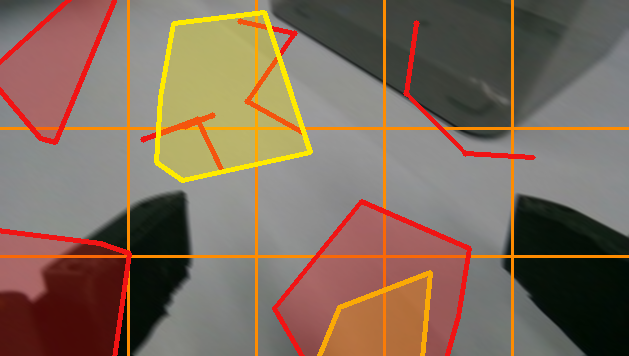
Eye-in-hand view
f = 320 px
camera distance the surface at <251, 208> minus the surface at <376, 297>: 0.03m
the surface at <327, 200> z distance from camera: 0.16m
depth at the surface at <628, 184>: 0.16m
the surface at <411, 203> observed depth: 0.15m
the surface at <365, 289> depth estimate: 0.13m
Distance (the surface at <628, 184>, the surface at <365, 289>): 0.14m
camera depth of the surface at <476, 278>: 0.13m
